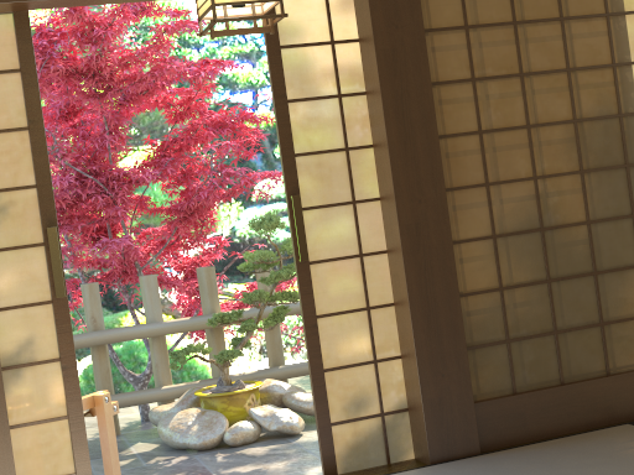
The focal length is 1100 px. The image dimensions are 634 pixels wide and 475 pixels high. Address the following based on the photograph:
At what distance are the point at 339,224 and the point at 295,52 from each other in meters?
0.82

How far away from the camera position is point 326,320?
5.07 metres

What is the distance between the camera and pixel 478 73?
5.19m

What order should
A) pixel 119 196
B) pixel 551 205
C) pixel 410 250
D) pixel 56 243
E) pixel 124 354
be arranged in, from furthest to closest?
pixel 124 354 > pixel 119 196 > pixel 551 205 > pixel 410 250 > pixel 56 243

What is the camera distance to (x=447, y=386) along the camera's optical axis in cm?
502

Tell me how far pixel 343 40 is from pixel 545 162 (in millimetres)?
1141

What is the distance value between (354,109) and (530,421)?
1.68 meters

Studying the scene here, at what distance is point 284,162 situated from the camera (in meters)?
5.01

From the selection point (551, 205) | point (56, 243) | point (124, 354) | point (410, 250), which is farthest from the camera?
point (124, 354)

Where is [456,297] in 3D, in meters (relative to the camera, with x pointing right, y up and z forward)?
(0.64, -0.27, 5.04)

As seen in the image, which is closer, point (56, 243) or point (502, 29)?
point (56, 243)

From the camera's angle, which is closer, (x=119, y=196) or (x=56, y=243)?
(x=56, y=243)

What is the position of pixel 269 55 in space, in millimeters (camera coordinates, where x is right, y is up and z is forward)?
(-217, 833, 4988)

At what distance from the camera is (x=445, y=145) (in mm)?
5135

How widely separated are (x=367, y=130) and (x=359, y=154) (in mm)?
117

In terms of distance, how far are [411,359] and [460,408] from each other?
0.32m

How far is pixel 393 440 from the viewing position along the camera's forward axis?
16.9 ft

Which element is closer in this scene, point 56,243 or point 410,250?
point 56,243

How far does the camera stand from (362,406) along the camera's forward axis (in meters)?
5.12

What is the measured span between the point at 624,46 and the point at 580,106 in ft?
1.31

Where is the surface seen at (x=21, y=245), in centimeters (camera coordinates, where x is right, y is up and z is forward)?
(-126, -3, 466)

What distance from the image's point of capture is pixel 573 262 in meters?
5.33

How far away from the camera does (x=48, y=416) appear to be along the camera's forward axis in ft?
15.4
